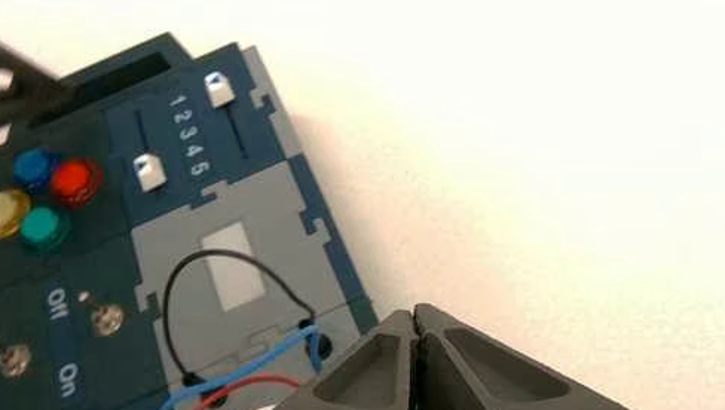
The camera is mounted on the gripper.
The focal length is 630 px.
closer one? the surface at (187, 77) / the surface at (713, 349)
The surface at (713, 349).
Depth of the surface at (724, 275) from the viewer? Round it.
Roughly 37 cm.
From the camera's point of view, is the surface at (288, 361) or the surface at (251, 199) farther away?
The surface at (251, 199).
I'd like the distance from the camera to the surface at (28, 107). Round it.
Roughly 37 cm.
